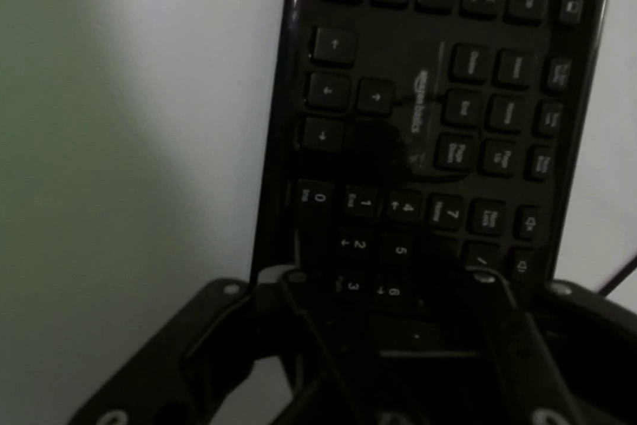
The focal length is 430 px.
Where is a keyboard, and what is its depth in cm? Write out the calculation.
Location: (430, 98)
Opposite edges: (269, 126), (574, 163)
Apparent size = √((574 - 269)² + (163 - 126)²) = 307 px
Actual size ≈ 13.5 cm
Distance = focal length × actual size / apparent size = 430 × 13.5 / 307 = 18.9 cm
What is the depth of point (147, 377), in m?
0.09
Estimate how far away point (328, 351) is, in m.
0.09
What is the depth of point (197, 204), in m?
0.20
